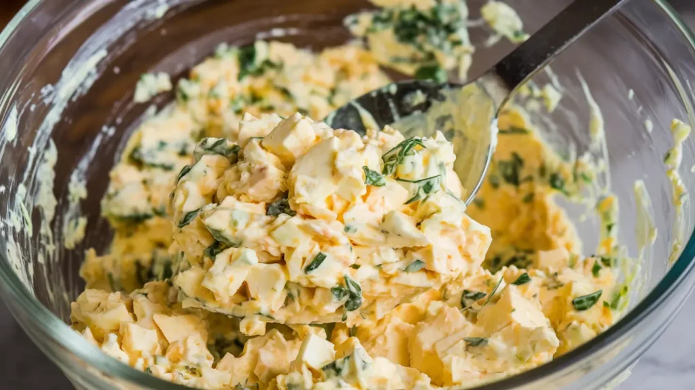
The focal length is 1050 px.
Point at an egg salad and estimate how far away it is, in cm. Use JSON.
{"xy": [317, 221], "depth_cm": 25.4}
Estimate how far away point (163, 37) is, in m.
0.359
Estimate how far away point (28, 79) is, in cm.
31.0
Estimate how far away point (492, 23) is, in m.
0.359
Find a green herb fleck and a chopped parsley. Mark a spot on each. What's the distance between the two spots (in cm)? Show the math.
Green herb fleck: at (423, 187), depth ≈ 26.2 cm
Chopped parsley: at (217, 149), depth ≈ 28.0 cm
Offset in the image plane ≈ 5.5 cm
Depth offset = 28.0 − 26.2 = 1.8 cm
Total distance = √(offset in the image plane² + depth offset²) = √(5.5² + 1.8²) = 5.8 cm
